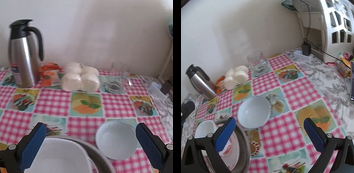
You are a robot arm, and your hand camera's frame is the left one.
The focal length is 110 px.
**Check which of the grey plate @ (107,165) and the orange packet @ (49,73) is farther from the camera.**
Farther: the orange packet

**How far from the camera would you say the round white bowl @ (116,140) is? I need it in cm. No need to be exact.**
27 centimetres, roughly.

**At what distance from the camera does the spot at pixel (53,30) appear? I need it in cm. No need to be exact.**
Approximately 48 centimetres.

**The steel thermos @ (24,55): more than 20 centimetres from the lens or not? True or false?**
true

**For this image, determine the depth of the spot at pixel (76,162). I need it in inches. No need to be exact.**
It's roughly 6 inches from the lens.

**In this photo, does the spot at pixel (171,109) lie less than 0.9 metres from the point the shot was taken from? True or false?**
true

